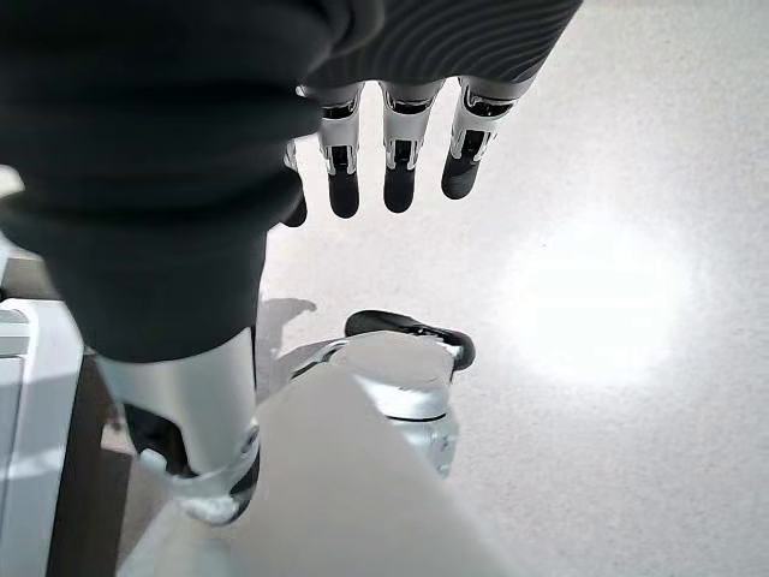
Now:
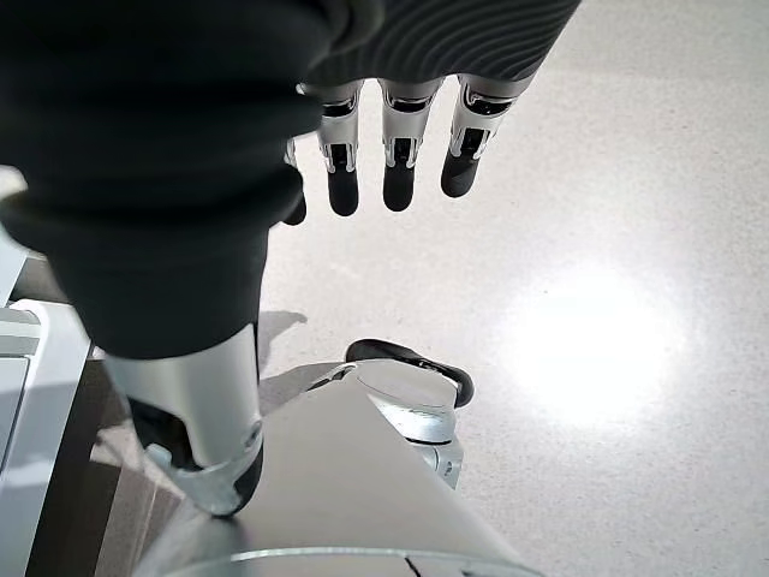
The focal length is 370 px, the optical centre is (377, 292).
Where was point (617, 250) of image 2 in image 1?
[615, 196]
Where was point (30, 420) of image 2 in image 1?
[32, 417]
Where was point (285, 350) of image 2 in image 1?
[286, 329]
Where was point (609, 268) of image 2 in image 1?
[609, 215]
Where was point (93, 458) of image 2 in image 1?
[103, 447]
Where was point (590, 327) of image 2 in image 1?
[591, 278]
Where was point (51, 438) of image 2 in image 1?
[56, 433]
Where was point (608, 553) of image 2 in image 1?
[619, 498]
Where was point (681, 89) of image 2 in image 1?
[677, 17]
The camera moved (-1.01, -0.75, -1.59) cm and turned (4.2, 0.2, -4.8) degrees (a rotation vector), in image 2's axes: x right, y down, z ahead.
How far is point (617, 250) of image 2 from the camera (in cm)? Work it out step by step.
Same point in image 1: (615, 196)
Lens distortion: small
With the camera's turn undone = (615, 196) rotated by (-4.2, -0.2, 4.8) degrees = (616, 244)
Parallax in y = 244 - 250 = -6 px, too small to triangulate
Estimated depth: about 62.3 cm
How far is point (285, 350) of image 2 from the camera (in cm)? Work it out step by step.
Same point in image 1: (286, 329)
Lens distortion: small
With the camera's turn undone = (286, 329) rotated by (-4.2, -0.2, 4.8) degrees = (280, 349)
Parallax in x = 280 - 285 = -5 px, too small to triangulate
Estimated depth: about 68.2 cm
